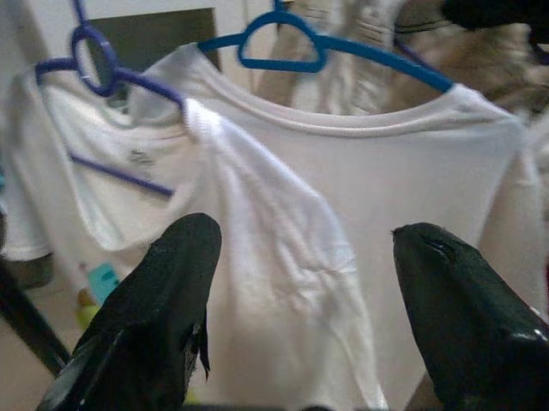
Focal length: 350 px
Seen from the camera, the surface at (79, 152) lies further off than the surface at (490, 390) by about 24.4 cm.
The camera is separated from the surface at (274, 216) by 24.2 cm.
From where the picture was taken, the surface at (349, 282) is about 24.7 cm away.
The distance between the camera and the surface at (220, 174) comes out to 23.6 cm.
The range from the camera to the surface at (329, 123) is 25.8 cm.
